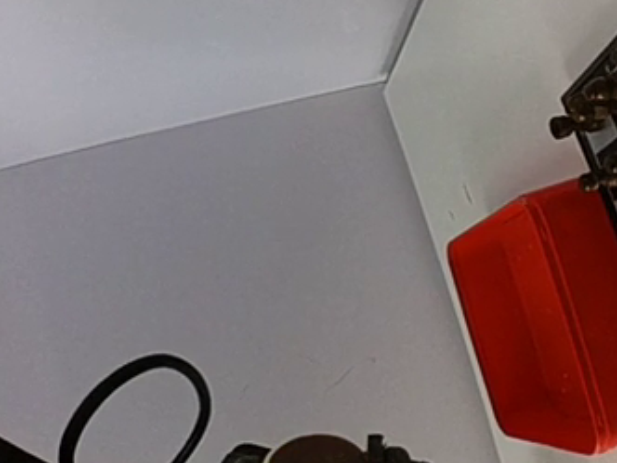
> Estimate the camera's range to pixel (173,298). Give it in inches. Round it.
approximately 30 in
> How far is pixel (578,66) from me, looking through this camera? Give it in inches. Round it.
approximately 15 in
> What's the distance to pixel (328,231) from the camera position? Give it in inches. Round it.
approximately 31 in
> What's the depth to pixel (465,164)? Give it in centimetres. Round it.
approximately 62 cm
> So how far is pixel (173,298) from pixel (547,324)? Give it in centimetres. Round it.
approximately 44 cm
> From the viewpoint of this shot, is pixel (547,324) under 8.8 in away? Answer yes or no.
no
